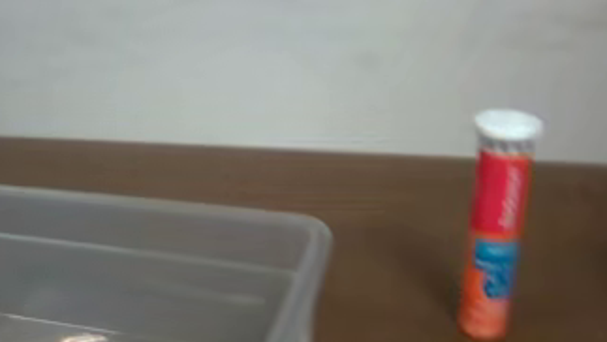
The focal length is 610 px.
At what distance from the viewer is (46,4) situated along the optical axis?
0.634m

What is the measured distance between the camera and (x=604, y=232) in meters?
0.483

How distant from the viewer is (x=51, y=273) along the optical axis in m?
0.371

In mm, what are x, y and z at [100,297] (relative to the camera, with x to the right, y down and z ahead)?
(-127, 79, 370)

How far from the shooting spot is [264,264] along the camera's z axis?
32.9 centimetres

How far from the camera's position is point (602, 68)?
1.812 ft

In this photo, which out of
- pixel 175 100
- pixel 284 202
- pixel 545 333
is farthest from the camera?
pixel 175 100

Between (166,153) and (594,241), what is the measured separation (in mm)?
413

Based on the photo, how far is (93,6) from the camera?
624mm

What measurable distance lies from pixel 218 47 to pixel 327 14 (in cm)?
11.6

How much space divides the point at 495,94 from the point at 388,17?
0.122 m

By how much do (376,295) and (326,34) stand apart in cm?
27.6

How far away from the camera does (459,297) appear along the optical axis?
1.357 feet

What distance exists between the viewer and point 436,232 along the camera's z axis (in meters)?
0.490

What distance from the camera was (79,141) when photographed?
0.694 meters

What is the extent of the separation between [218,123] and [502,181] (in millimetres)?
381

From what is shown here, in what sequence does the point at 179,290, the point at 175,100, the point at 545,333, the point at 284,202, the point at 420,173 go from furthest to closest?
1. the point at 175,100
2. the point at 420,173
3. the point at 284,202
4. the point at 545,333
5. the point at 179,290

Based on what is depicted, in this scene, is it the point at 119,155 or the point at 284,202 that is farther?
the point at 119,155

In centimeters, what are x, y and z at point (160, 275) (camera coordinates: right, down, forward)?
(-8.5, 6.1, 35.3)

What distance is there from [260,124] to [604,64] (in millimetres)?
323

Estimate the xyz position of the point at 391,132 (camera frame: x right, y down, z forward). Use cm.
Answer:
(8.6, -3.8, 61.6)

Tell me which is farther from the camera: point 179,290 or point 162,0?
point 162,0

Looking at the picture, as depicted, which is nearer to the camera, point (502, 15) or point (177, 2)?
point (502, 15)
